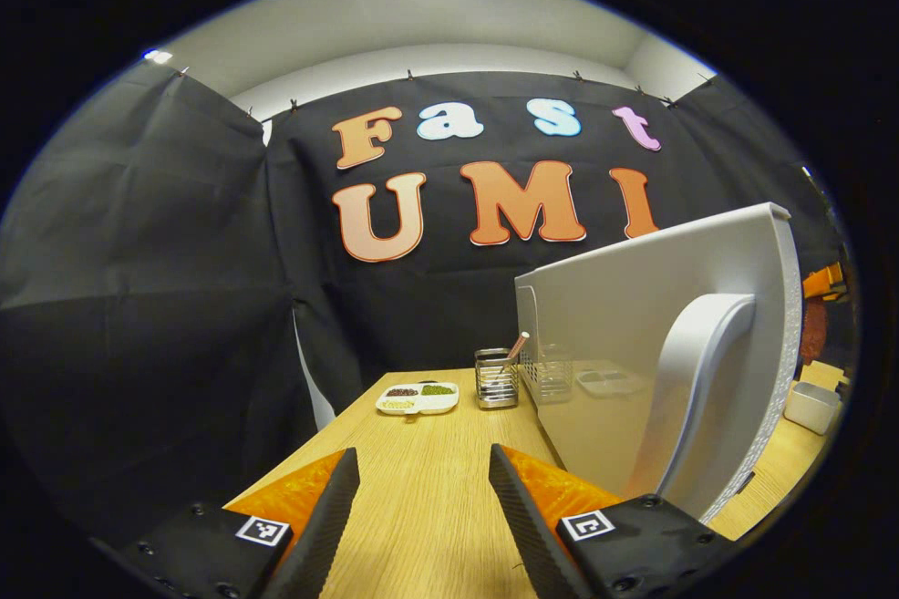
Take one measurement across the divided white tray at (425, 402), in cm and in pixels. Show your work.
Physical size ≈ 15.9 cm
Edges: (377, 399), (457, 397)
Apparent size = √((457 − 377)² + (399 − 397)²) = 80 px
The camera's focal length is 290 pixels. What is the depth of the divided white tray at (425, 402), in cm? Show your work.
Depth = focal length × physical size ÷ apparent size = 290 × 15.9 ÷ 80 = 57.6 cm
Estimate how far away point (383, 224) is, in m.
0.869
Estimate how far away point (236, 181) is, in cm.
74.3
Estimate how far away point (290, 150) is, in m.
0.912
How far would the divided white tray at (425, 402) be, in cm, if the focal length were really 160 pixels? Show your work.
Depth = focal length × physical size ÷ apparent size = 160 × 15.9 ÷ 80 = 31.8 cm
